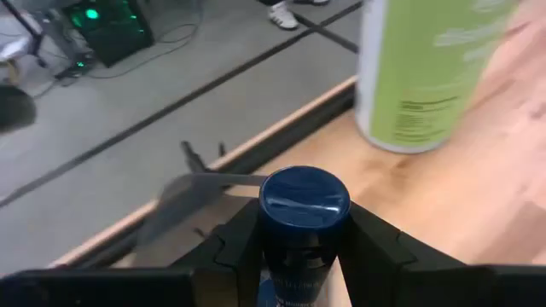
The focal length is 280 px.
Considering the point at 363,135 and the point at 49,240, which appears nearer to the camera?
the point at 363,135

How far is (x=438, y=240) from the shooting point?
0.245 m

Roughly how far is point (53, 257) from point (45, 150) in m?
0.817

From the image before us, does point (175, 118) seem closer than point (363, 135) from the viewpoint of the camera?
No

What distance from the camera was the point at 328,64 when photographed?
1708 millimetres

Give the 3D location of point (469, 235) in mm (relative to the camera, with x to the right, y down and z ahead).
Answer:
(173, 71, 243)

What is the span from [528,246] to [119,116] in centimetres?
199.5

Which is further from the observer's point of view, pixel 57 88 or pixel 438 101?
pixel 57 88

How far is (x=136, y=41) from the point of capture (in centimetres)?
210.1

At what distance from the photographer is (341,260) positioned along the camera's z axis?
92mm

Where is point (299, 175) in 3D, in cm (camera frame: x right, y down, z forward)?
(0.9, 0.7, 9.6)

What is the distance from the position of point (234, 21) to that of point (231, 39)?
0.273m

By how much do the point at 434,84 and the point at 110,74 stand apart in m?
2.422

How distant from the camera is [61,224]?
135.6cm

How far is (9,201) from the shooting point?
59.58 inches

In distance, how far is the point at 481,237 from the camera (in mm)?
240

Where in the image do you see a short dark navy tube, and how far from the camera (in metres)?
[304, 202], 0.087 metres

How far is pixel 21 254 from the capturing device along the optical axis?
1.285 meters
